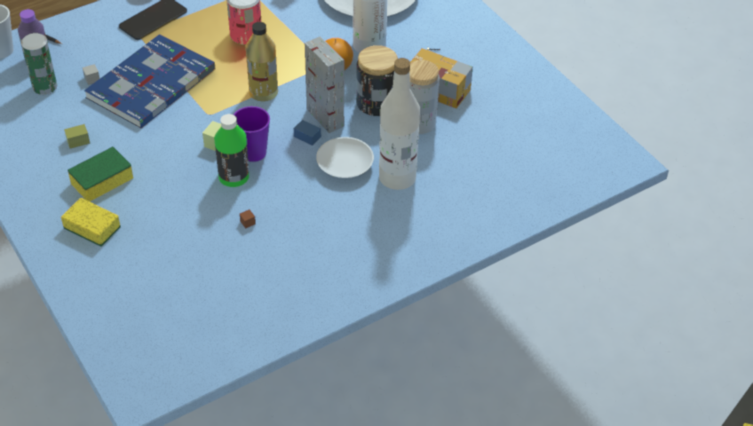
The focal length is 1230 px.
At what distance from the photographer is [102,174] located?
7.994 ft

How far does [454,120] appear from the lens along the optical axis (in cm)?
262.1

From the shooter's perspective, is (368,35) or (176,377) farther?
(368,35)

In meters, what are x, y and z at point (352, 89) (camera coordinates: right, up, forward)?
(-0.051, 0.271, 2.683)

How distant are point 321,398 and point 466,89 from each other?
2.772ft

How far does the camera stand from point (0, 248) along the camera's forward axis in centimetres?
326.6

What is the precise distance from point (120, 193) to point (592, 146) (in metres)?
0.978

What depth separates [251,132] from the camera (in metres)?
2.448

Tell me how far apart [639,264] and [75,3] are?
5.239ft

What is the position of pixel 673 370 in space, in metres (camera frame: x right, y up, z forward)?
(0.734, -0.389, 3.034)

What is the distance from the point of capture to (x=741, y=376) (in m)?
3.024

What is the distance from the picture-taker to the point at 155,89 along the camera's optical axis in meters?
2.641

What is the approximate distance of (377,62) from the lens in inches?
100.18

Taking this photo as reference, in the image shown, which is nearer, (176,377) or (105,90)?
(176,377)

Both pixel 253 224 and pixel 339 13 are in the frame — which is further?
pixel 339 13

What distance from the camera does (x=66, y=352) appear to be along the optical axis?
3.039 meters

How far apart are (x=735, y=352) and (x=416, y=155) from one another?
3.714 ft
